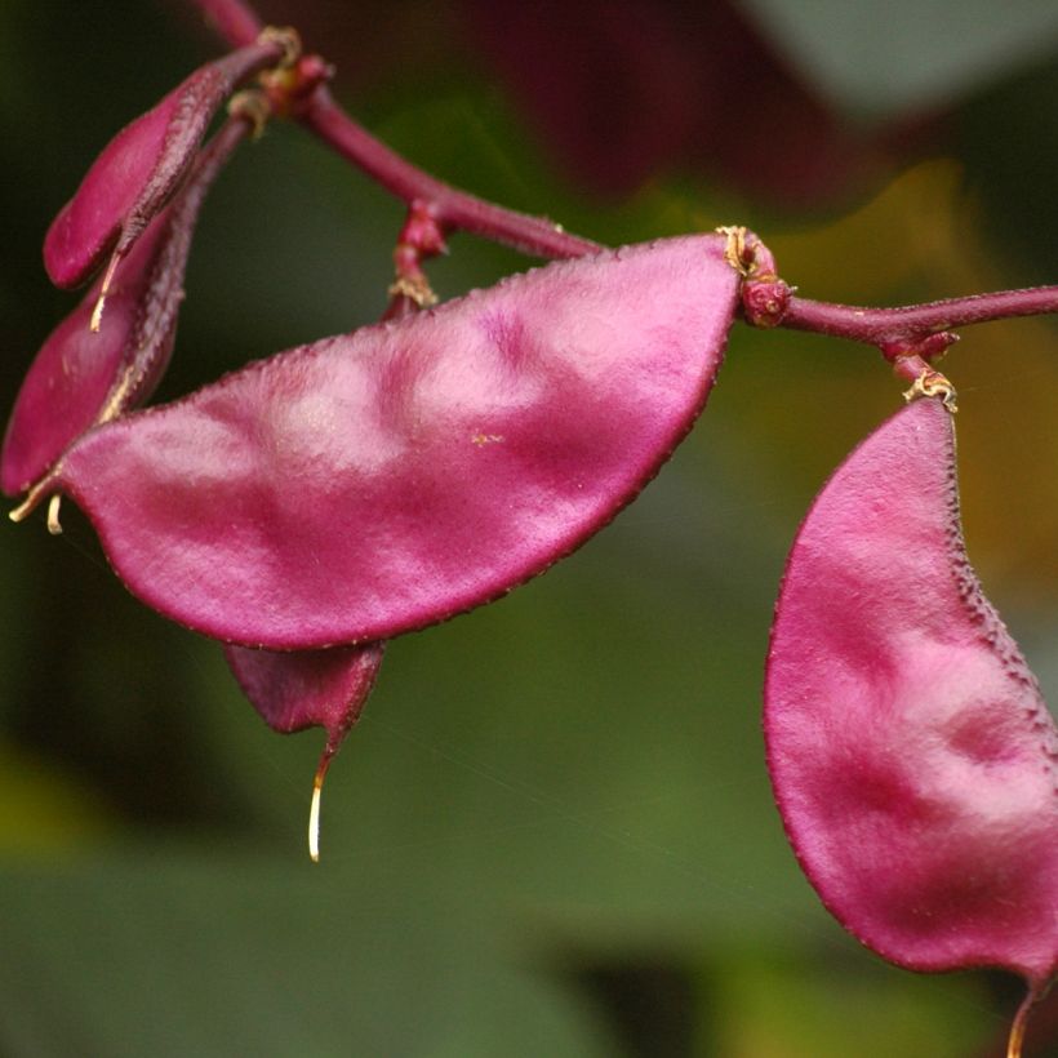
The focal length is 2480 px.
Do you know how wide the pink pod at (410, 452) is in inches?
=> approximately 1.1 in
Length of the pink pod at (410, 452) in inches?
=> approximately 2.4 in
Guess how far the magenta stem at (434, 189) is from the lens. In inches, please.
=> approximately 10.4 in
In the real world, how long is the thin pale filament at (316, 805) in inches?
=> approximately 0.4 in
